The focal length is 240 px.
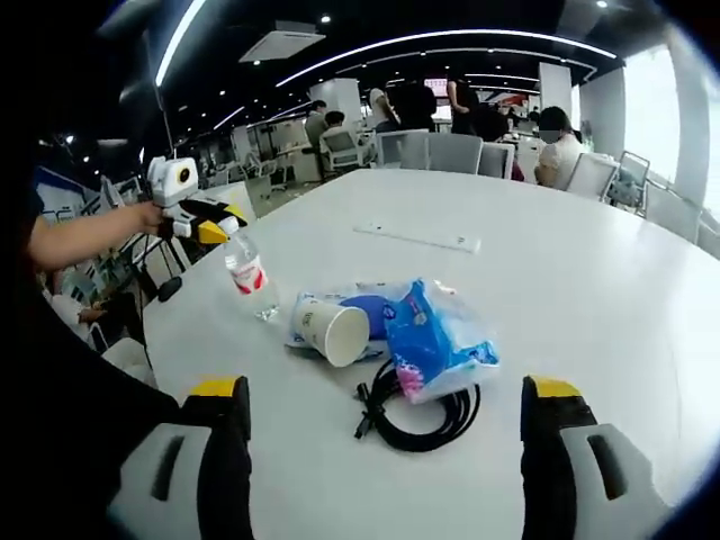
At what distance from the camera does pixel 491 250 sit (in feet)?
1.480

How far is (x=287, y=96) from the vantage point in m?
4.011

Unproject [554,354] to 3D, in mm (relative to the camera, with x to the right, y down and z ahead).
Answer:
(235, 108, 241)

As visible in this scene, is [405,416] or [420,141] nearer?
[405,416]

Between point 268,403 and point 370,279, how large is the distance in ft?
0.884

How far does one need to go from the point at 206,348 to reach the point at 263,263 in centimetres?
25.9

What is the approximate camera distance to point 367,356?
0.287 m

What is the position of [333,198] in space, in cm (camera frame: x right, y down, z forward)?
(-17.0, -28.8, 85.4)

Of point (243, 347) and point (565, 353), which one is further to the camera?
point (243, 347)

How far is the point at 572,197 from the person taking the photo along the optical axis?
675mm

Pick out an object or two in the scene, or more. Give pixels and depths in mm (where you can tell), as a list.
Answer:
- blue packet (434,338): 224 mm
- paper cup (332,330): 244 mm
- tabletop (585,281)
- black cable (419,415)
- clear water bottle (250,276)

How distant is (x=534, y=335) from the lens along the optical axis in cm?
27.3

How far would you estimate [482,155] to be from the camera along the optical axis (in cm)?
100.7

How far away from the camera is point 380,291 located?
362 millimetres

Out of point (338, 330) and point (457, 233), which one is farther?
point (457, 233)

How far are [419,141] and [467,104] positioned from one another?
1.557m

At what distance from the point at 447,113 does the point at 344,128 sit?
1353mm

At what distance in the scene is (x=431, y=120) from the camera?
2093mm
